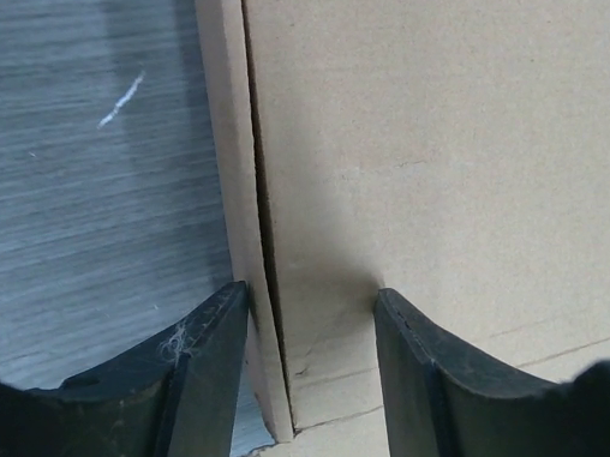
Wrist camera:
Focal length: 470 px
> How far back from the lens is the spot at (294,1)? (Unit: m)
0.124 m.
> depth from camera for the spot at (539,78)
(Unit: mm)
152 mm.
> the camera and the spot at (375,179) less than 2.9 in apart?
No.
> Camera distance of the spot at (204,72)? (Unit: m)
0.174 m.
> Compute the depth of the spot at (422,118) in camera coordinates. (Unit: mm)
141 mm.
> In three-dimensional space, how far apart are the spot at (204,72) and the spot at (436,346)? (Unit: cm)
13.1 cm.
